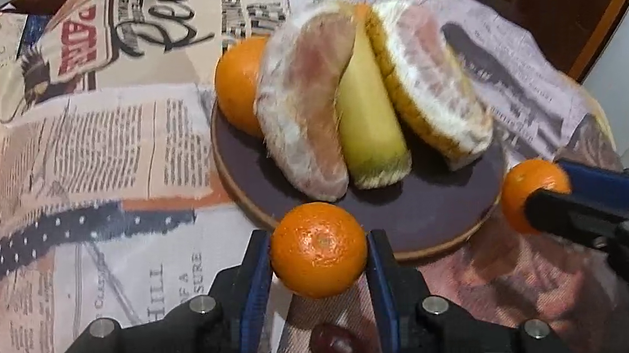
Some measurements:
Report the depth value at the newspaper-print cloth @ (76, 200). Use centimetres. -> 15.4 centimetres
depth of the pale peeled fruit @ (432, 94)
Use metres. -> 0.178 metres
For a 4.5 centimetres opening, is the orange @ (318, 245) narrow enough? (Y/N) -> Y
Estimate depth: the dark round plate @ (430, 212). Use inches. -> 7.4 inches
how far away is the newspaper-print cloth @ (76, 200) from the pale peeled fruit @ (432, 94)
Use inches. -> 8.1 inches
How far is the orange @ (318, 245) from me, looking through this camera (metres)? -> 0.104 metres
